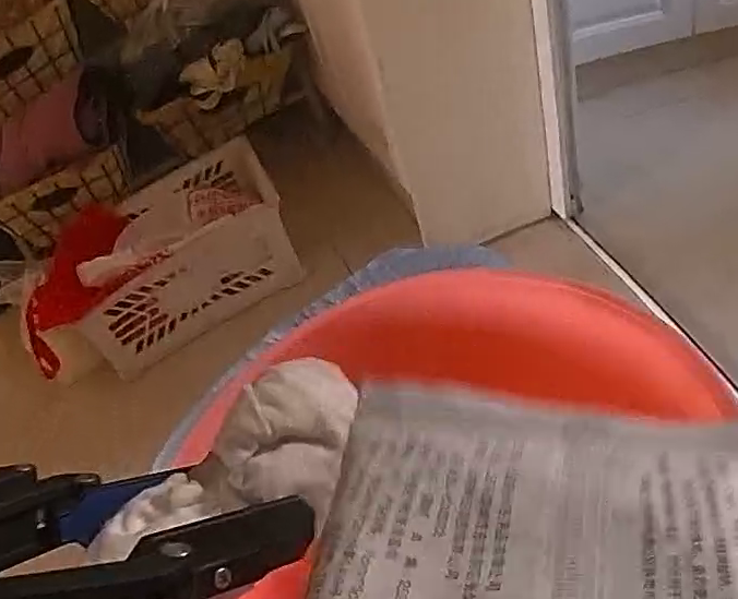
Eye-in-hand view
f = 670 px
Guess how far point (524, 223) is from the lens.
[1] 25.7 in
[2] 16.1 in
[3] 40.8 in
[3] 40.8 in
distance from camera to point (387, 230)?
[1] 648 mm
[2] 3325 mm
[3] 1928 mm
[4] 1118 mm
[4] 1118 mm
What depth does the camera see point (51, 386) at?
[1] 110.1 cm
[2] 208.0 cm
[1] 110.1 cm
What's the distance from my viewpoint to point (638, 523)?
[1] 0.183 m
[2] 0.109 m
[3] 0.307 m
[2] 0.109 m
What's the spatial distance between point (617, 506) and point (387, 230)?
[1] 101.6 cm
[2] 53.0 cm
[1] 101.6 cm
